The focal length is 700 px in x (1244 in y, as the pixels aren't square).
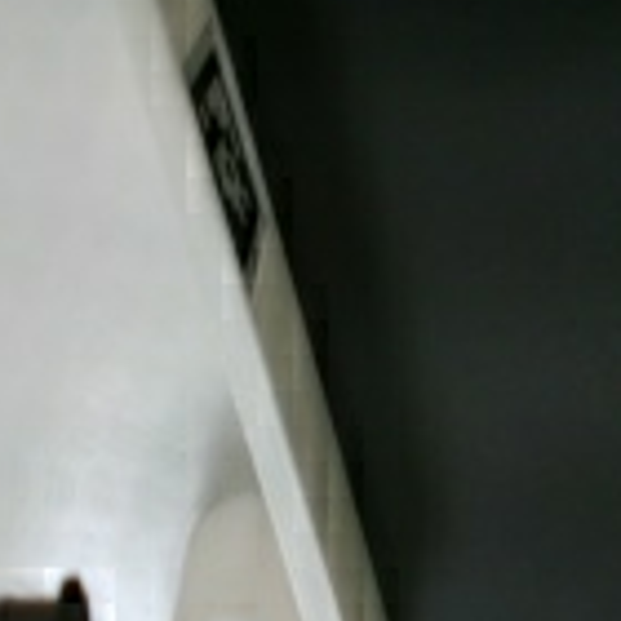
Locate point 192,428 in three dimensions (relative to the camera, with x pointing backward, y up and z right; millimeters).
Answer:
(-153, -14, -25)

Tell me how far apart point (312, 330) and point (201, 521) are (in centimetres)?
3.5

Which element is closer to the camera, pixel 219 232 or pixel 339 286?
pixel 219 232

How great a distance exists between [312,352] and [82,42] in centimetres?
5.8

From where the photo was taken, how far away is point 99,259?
0.477ft

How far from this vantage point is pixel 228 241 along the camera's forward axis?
0.115 metres

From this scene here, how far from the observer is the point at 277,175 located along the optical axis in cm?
14.2

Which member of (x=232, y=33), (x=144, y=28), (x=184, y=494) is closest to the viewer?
(x=144, y=28)

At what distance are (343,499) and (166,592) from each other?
4.4cm

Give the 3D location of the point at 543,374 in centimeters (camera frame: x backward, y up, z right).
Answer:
(-14.9, -0.8, 5.0)

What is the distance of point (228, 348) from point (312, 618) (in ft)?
0.108

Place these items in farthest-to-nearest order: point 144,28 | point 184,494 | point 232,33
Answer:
1. point 184,494
2. point 232,33
3. point 144,28

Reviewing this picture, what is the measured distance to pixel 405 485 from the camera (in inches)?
6.16

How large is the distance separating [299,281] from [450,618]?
5.8 cm

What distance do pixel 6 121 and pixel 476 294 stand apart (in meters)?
0.097

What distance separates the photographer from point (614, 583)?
0.160m

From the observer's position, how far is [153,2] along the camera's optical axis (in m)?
0.107

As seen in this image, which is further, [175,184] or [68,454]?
[68,454]

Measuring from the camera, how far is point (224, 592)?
14.0cm

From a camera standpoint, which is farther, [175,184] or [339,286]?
[339,286]

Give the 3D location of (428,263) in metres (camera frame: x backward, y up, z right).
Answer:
(-0.145, 0.005, 0.024)

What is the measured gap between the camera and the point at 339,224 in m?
0.144

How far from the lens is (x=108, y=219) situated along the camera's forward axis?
144 mm
